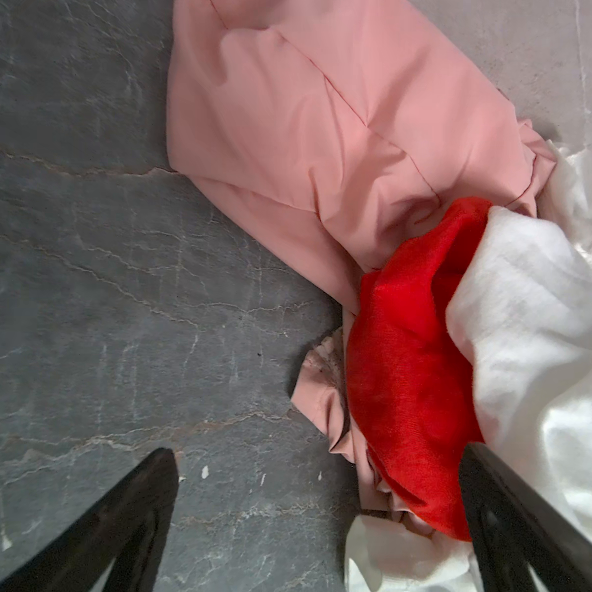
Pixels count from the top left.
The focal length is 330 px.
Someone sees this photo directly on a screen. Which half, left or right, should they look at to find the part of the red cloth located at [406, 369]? right
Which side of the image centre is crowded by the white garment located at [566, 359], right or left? right
